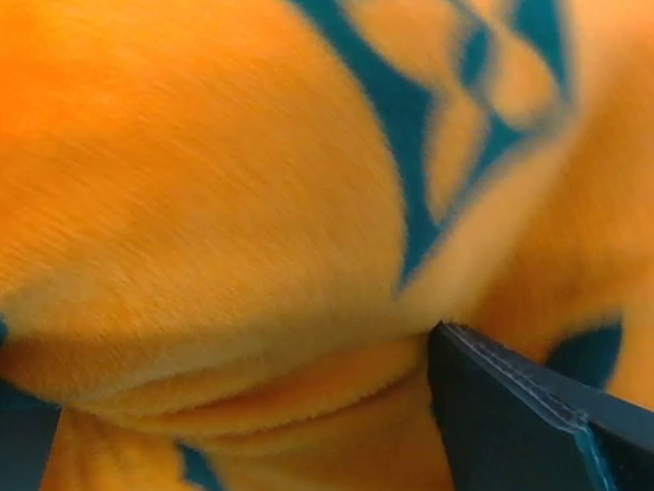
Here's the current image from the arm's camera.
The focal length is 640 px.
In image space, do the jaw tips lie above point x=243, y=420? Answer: Yes.
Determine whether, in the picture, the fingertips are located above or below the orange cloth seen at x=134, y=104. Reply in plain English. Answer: In the picture, the fingertips are below the orange cloth seen at x=134, y=104.
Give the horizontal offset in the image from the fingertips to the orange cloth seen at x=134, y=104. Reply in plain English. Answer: The side-to-side move that centers the gripper on the orange cloth seen at x=134, y=104 is 15 mm to the left.
